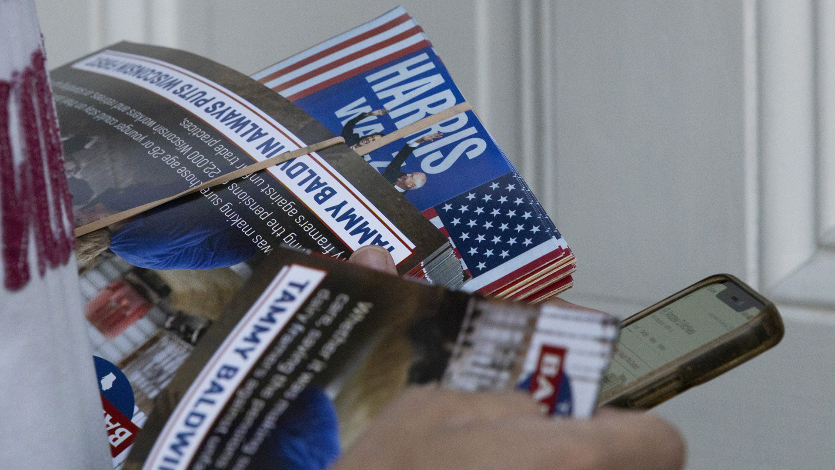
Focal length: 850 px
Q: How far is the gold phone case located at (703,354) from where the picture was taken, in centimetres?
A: 38.9 centimetres
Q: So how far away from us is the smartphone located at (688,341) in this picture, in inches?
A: 15.9 inches
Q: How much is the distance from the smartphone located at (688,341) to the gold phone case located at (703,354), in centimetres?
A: 1.5 centimetres
